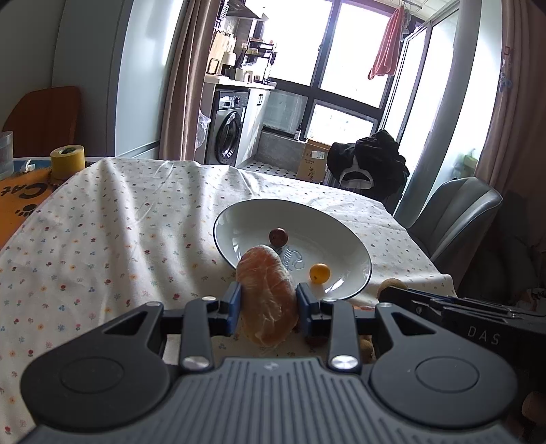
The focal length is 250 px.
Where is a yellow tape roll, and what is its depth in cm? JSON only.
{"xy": [67, 159], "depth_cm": 36.3}
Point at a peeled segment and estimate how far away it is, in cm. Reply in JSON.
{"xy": [268, 299], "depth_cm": 12.7}
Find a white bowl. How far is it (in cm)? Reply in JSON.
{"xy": [317, 238], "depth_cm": 37.5}
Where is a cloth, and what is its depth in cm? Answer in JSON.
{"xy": [122, 238], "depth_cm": 27.6}
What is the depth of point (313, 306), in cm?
10.6
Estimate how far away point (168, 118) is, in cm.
108.2
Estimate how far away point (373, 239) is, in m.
0.437
